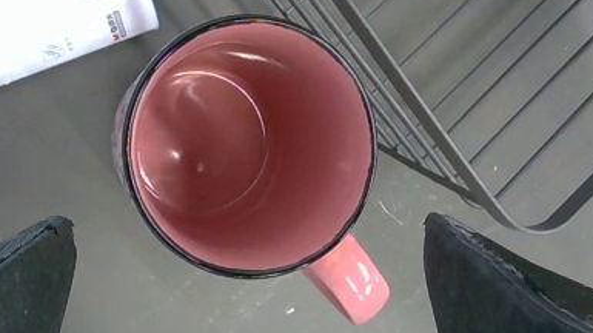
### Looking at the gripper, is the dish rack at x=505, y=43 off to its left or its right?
Right

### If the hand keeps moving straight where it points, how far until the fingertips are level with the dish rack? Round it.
Around 20 cm

